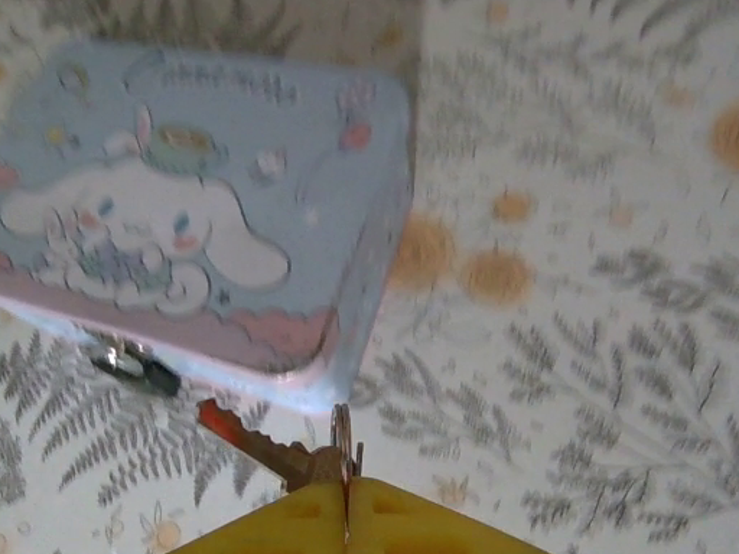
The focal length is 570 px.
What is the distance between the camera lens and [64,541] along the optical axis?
9.17 inches

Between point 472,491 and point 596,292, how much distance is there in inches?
4.02

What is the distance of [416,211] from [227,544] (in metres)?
0.227

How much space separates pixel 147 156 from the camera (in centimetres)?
22.2

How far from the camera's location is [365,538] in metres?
0.070

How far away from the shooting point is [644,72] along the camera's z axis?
30.1 cm

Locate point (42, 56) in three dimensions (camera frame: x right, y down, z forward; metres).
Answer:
(-0.224, -0.151, 0.375)

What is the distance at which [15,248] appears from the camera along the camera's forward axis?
0.211 meters

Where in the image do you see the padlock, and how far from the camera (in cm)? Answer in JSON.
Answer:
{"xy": [139, 368], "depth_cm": 23.4}

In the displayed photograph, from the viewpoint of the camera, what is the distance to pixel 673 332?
24.1 cm

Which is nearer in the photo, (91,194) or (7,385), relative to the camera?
(91,194)

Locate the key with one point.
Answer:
(266, 446)

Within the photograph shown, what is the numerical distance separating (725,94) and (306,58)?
222 millimetres

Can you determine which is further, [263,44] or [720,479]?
[263,44]

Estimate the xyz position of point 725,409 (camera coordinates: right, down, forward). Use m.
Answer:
(0.139, 0.052, 0.225)

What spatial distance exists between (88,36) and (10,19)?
7.6cm

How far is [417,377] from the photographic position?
246 millimetres

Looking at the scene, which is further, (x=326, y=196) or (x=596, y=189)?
(x=596, y=189)

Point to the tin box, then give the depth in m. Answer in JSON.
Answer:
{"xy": [175, 222], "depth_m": 0.207}

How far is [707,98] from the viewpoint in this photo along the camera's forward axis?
289mm
